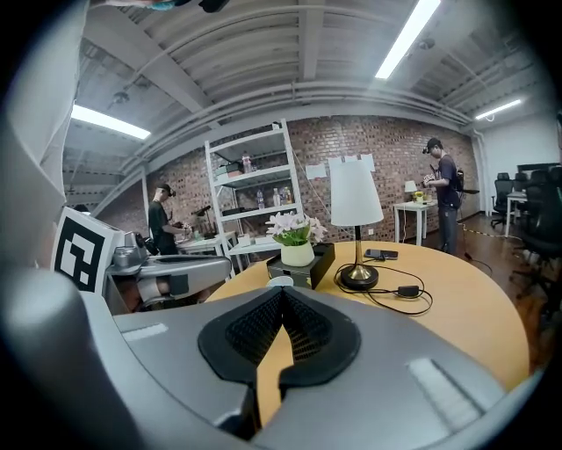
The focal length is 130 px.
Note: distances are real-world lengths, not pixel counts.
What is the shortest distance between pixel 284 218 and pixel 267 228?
1.616m

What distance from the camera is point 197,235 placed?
177.1 centimetres

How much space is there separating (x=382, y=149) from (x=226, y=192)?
8.849 ft

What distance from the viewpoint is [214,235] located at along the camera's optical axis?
189.8 cm

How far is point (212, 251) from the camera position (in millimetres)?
2100

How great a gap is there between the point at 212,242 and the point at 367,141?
9.155 feet

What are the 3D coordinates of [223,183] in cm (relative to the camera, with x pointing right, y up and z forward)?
(-66.8, 42.3, 137.1)

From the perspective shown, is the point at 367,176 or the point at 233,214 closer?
the point at 367,176

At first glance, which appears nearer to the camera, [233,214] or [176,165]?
[233,214]

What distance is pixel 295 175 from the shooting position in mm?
1306

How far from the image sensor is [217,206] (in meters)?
1.420

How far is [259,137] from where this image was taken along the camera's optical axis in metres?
1.292

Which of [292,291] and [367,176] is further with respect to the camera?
[367,176]

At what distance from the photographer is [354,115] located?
1.705 meters

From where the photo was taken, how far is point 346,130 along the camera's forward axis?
1759 millimetres

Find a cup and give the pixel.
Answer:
(279, 284)

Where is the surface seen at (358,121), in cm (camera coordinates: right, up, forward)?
(125.7, 165.7, 171.6)

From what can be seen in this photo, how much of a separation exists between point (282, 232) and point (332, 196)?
199 mm
